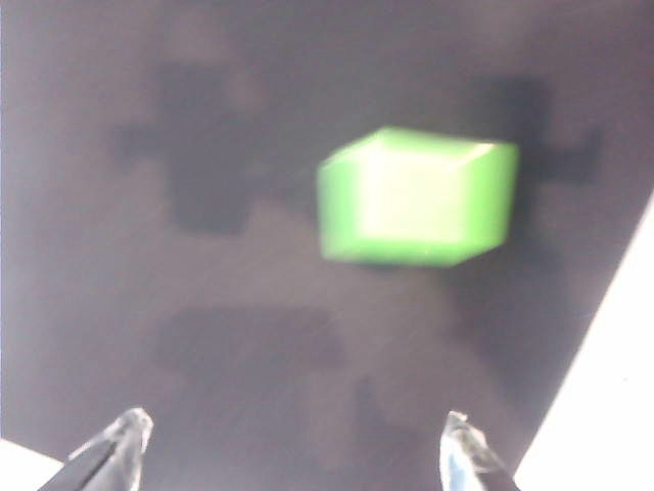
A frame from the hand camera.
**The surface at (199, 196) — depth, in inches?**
7.9 inches

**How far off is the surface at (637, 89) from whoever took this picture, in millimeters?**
170 millimeters

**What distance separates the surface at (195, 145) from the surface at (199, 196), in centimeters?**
2.2 centimeters

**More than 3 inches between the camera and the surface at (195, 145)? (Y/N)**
Y

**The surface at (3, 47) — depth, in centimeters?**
19.2 centimeters

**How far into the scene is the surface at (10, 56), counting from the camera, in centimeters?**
19.3 centimeters

